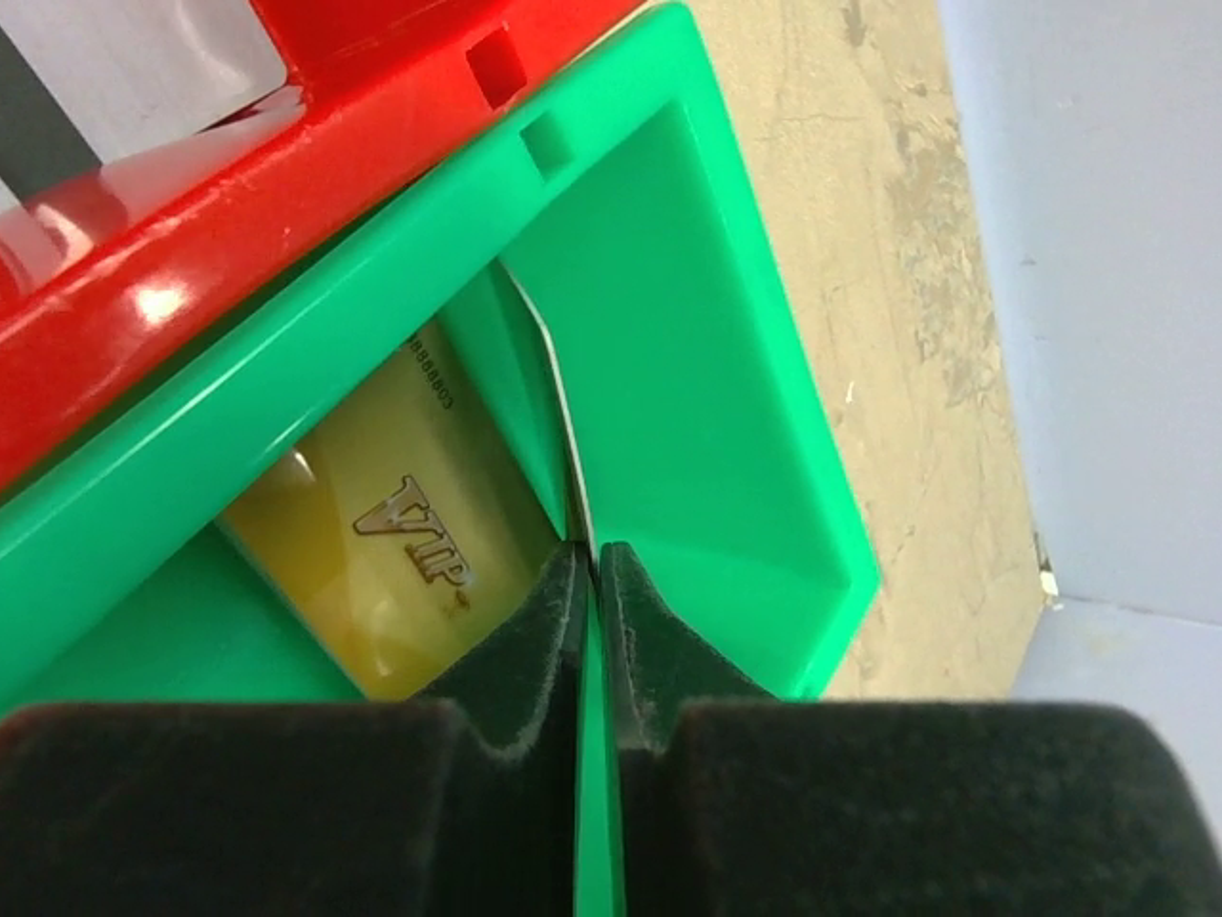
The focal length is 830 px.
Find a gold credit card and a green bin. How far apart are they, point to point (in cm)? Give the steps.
Gold credit card: pixel (392, 526), depth ≈ 16.3 cm
Green bin: pixel (94, 600), depth ≈ 7.2 cm
Gap across the image ≈ 0.3 cm
Depth gap = 16.3 - 7.2 = 9.1 cm
Total distance = √(gap across the image² + depth gap²) = √(0.3² + 9.1²) = 9.1 cm
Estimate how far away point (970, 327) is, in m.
0.400
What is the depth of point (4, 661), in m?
0.068
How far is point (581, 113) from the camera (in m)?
0.103
